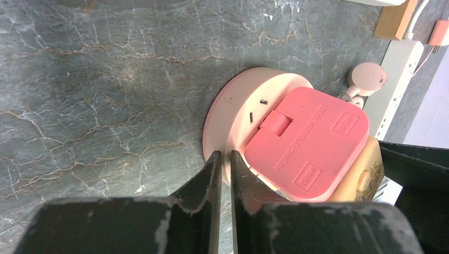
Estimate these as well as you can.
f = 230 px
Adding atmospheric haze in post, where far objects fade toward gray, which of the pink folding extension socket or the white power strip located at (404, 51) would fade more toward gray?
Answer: the white power strip
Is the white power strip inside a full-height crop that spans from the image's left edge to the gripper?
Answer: no
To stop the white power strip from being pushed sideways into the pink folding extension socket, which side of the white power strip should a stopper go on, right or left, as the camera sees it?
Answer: left
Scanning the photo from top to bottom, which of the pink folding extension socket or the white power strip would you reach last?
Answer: the pink folding extension socket
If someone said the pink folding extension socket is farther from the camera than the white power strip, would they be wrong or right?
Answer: wrong
